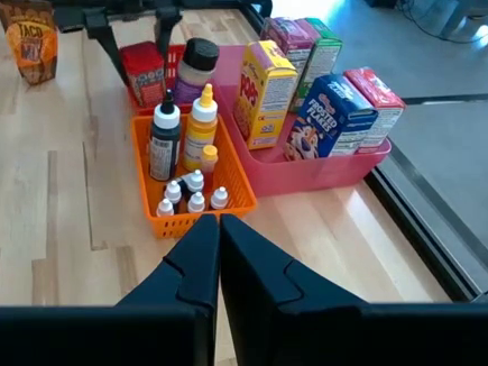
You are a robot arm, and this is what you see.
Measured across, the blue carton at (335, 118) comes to 0.081 meters.
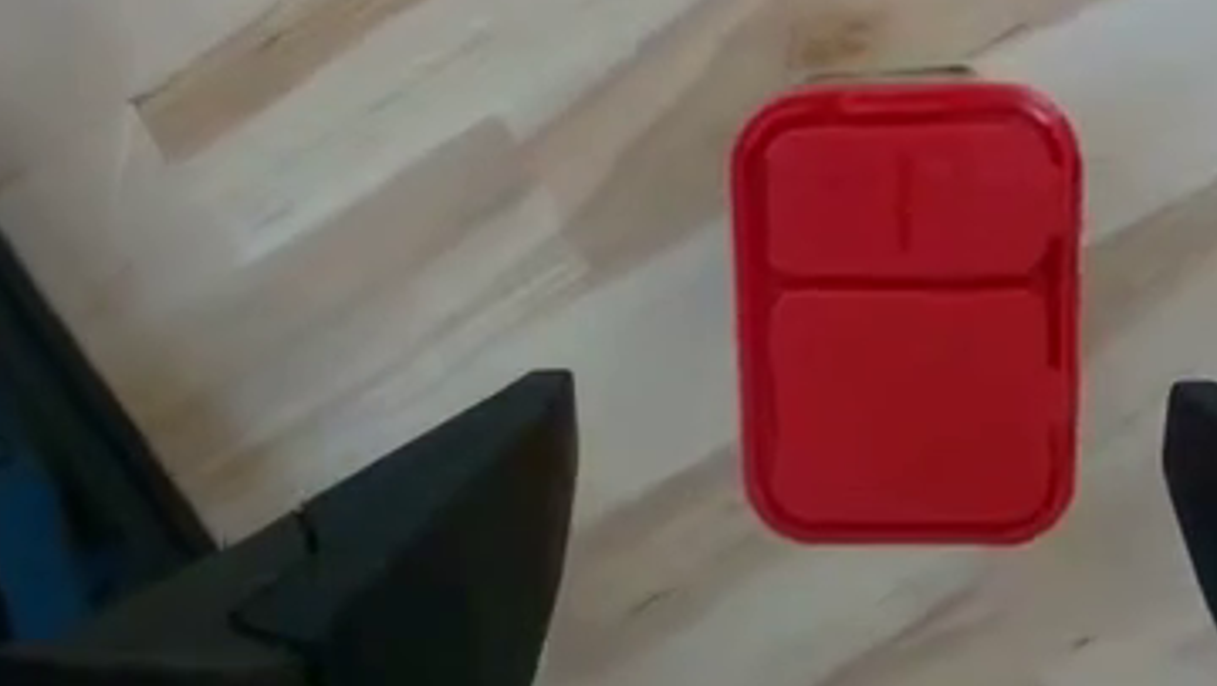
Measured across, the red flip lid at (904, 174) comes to 0.048 meters.
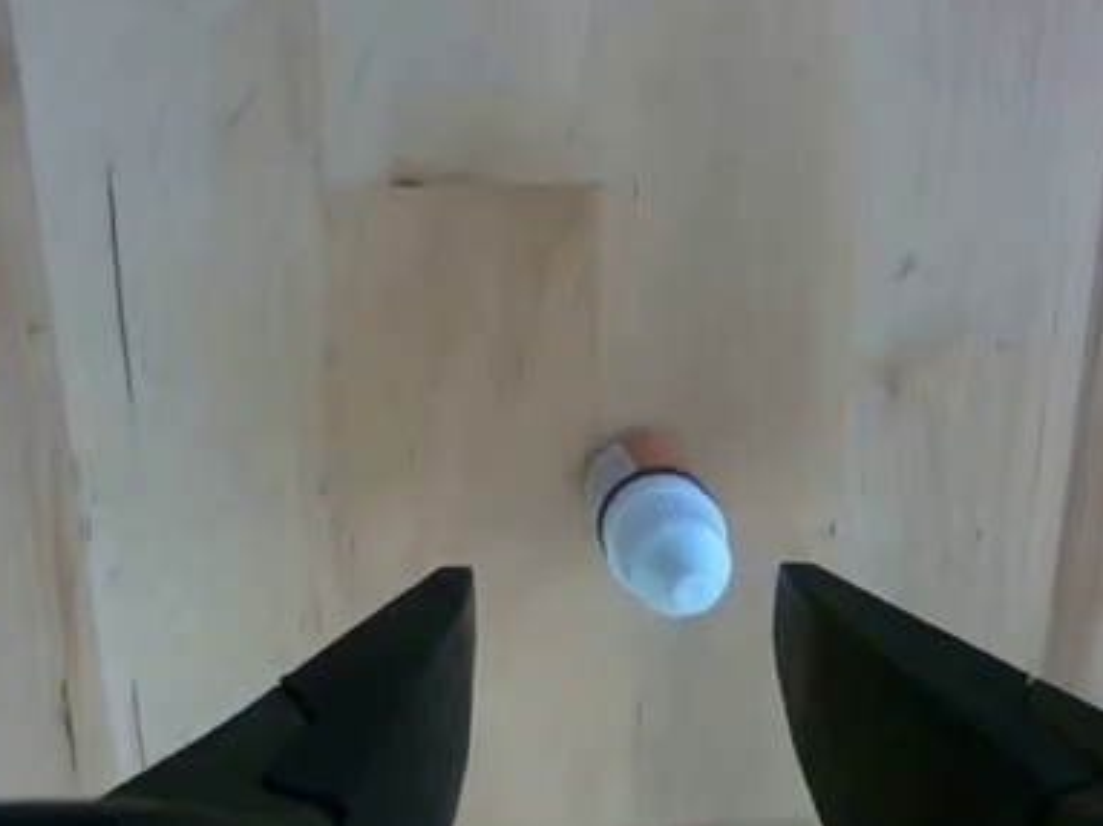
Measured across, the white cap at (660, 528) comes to 0.018 meters.
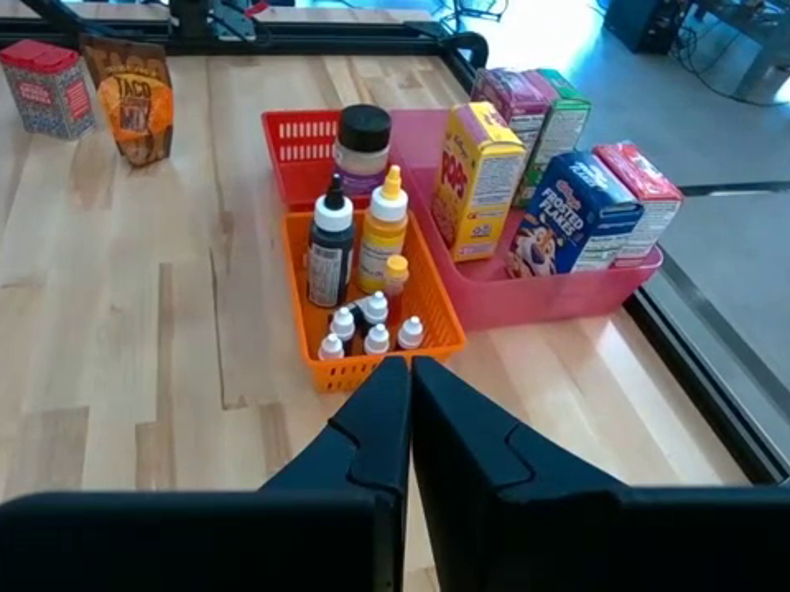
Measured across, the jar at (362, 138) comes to 0.045 meters.
